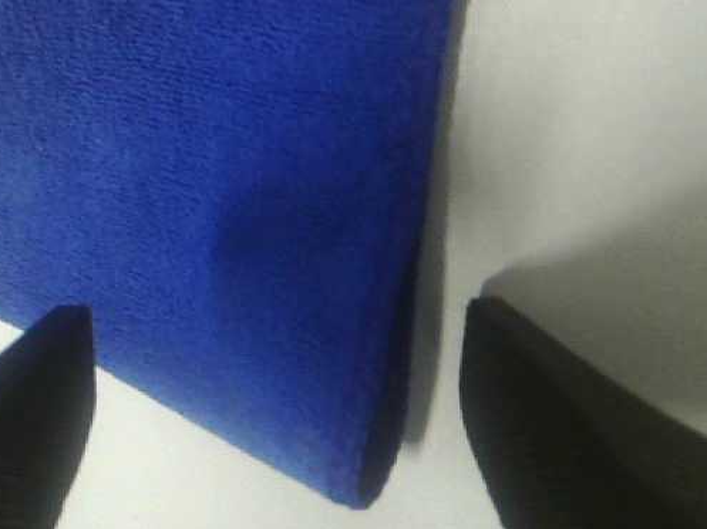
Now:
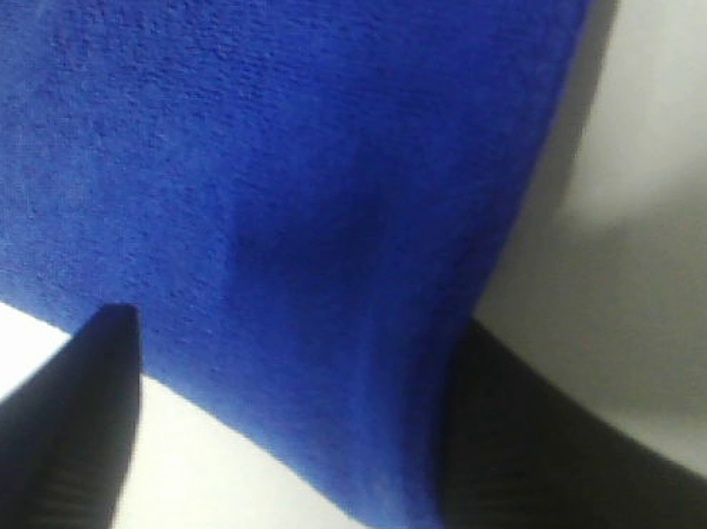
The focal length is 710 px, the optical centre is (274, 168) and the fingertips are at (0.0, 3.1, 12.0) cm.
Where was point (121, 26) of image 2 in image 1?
[55, 40]
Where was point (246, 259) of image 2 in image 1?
[175, 250]
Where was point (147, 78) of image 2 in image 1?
[80, 87]
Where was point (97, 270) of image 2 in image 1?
[43, 268]
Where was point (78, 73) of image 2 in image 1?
[19, 83]
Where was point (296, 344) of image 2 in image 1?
[218, 325]
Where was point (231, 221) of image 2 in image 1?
[160, 216]
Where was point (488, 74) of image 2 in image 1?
[378, 74]
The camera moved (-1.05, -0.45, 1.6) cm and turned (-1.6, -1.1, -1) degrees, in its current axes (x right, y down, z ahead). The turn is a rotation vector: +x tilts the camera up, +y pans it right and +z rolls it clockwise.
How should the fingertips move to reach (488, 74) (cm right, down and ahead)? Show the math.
Same point in image 1: (378, 74)
Lens distortion: small
Without the rotation = (378, 74) rotated by (1.6, 1.1, 1) degrees = (394, 55)
Shift in x = 394 - 488 = -94 px
Pixels from centre = 394 - 274 = 120 px
Depth = (focal length · move right - pixels from centre · move ahead) / shift = (710 · (-1.05) - 120 · 1.6) / (-94) = (-745.5 - 192) / (-94) = -937.5 / (-94) = 10.0 cm
Right of the camera = (x - centre x) · depth / focal length = (488 - 274) · 10.0 / 710 = 3.0 cm
Down from the camera = (y - centre y) · depth / focal length = (74 - 168) · 10.0 / 710 = -1.3 cm
From the fingertips = (right, down, depth) - fingertips = (3.0, -1.3, 10.0) - (0.0, 3.1, 12.0) = (3.0, -4.4, -2.0) cm
Between the fingers? no
